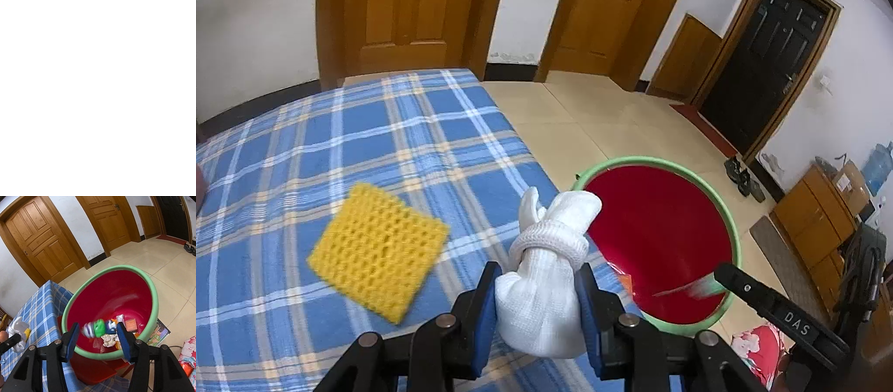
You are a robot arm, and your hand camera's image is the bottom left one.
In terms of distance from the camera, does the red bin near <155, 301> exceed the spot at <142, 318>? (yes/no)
no

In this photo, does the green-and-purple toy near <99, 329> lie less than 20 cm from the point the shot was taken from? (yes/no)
yes

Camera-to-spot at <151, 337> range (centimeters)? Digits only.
31.2

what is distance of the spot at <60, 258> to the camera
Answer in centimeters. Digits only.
151.6

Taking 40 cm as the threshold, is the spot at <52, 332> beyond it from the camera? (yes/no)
no

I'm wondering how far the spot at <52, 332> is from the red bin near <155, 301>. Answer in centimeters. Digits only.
22.0

